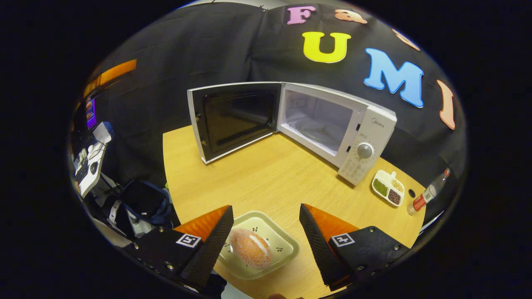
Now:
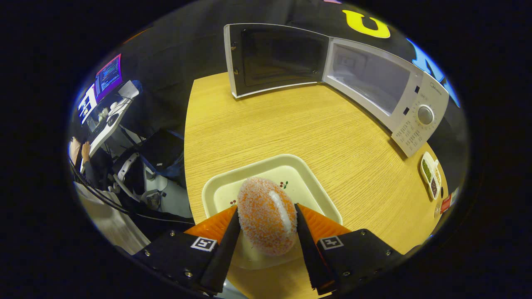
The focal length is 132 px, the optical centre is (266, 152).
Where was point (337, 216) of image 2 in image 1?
[298, 245]
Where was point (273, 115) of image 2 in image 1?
[238, 177]
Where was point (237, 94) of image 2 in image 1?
[206, 160]
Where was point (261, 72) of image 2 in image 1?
[223, 138]
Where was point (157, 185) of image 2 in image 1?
[142, 228]
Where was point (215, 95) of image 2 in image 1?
[186, 158]
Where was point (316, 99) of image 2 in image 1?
[271, 154]
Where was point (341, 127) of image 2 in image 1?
[293, 177]
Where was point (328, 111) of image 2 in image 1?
[282, 164]
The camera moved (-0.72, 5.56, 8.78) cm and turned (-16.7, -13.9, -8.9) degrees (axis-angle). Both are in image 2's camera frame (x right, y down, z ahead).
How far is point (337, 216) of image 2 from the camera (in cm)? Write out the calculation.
Same point in image 1: (298, 245)
Lens distortion: too large to triangulate
Depth by eye: about 13.2 cm
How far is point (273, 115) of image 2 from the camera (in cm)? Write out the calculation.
Same point in image 1: (238, 177)
Lens distortion: too large to triangulate
Depth by eye: about 26.8 cm
